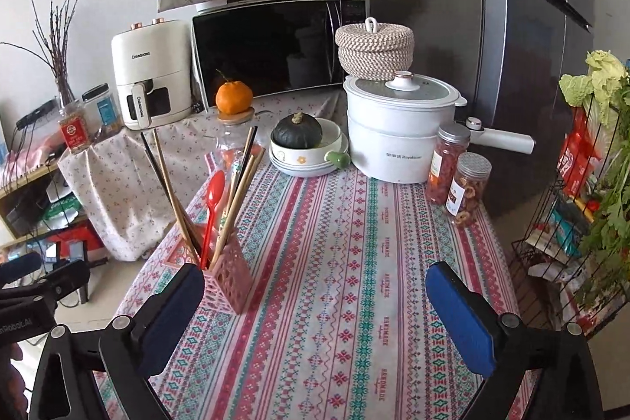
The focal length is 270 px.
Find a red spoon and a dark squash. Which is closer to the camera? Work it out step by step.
Red spoon: pixel (217, 185), depth ≈ 28.2 cm
Dark squash: pixel (298, 131), depth ≈ 51.6 cm
Compare the depths: 28.2 < 51.6
Closer to the camera: red spoon
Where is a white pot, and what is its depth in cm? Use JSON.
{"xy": [395, 119], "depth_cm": 41.8}
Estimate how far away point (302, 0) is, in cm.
52.9
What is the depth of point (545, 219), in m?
0.43
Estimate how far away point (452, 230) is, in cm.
40.8
